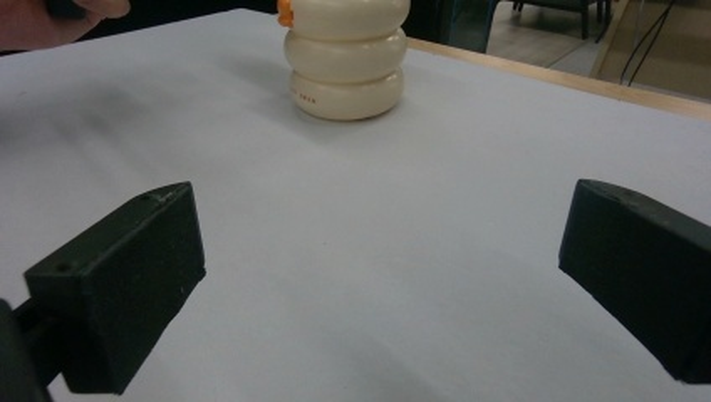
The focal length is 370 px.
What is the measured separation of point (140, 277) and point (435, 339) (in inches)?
4.87

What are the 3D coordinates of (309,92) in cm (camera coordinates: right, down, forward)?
(-3.7, -8.8, 29.6)

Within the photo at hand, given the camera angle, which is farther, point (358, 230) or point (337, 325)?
point (358, 230)

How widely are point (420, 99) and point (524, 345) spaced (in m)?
0.25

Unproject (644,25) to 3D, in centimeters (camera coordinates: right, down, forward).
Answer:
(92.7, -56.0, 115.7)

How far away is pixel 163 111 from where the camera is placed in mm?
331

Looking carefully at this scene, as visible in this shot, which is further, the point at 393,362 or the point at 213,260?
the point at 213,260

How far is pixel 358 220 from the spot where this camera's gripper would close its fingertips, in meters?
0.10

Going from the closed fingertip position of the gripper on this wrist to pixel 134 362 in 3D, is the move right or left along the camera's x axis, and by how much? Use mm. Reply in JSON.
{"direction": "left", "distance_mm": 49}

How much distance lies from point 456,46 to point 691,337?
1908mm

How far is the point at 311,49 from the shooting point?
0.27m

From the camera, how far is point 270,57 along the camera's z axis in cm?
44.1

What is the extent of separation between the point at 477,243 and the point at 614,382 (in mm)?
82

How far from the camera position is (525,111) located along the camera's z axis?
0.32 metres

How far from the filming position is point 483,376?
0.467 feet

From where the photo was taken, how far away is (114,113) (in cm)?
33.0

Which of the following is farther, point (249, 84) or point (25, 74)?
point (25, 74)

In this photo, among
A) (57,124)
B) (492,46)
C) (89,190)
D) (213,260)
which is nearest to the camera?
(213,260)

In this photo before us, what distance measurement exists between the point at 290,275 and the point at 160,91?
0.29 m

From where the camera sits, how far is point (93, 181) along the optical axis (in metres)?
0.25

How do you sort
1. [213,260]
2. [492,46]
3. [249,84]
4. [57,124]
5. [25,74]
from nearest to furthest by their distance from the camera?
[213,260] < [57,124] < [249,84] < [25,74] < [492,46]

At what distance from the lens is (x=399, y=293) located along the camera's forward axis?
173mm

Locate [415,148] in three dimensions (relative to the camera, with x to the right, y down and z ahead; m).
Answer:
(0.045, -0.040, 0.276)

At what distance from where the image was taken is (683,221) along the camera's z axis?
0.223 ft

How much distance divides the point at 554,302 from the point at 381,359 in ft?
0.28

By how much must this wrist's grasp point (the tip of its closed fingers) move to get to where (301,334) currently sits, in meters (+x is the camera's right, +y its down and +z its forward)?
(-0.032, 0.052, 0.046)

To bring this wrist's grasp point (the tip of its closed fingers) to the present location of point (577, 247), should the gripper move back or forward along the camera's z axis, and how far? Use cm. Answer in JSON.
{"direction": "back", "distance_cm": 2.7}
